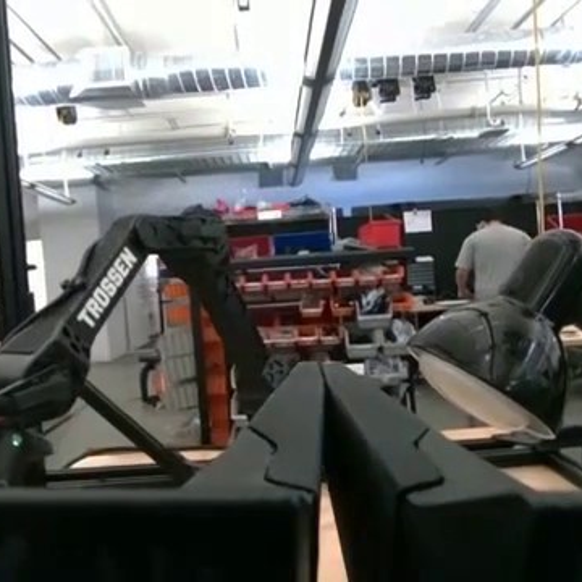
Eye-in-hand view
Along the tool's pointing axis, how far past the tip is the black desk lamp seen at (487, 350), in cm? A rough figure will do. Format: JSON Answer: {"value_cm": 26}
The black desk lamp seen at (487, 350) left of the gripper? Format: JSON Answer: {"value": false}
